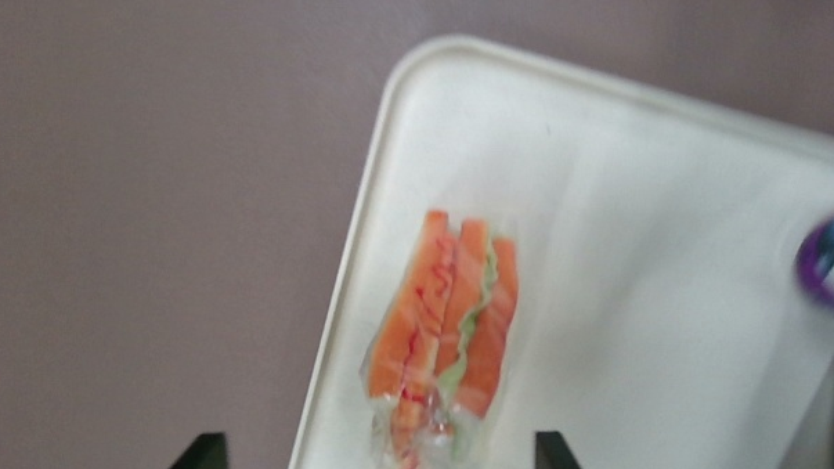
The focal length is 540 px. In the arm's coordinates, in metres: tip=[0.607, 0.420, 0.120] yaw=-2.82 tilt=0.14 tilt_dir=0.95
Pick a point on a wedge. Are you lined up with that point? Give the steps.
Wedge: at (447, 339)
Where the gripper would land: (423, 326)
Gap right in the image ≈ 0.010 m
Gap up in the image ≈ -0.007 m
Image right, in the arm's axes = (cos(yaw), sin(yaw)) = (cos(-2.82), sin(-2.82)) = (-0.949, -0.316)
Image up, in the arm's axes = (-sin(yaw), cos(yaw)) = (0.316, -0.949)
Move = gap right × image right + gap up × image up = 0.010 × (-0.949, -0.316) + (-0.007) × (0.316, -0.949) = (-0.012, 0.003) m
Goal = tip + move = (0.607, 0.420) + (-0.012, 0.003) = (0.595, 0.423) m
Length of the move = √((-0.012)² + 0.003²) = 0.012 m
Lined up (within 0.02 m)? 0.012 < 0.02, so yes
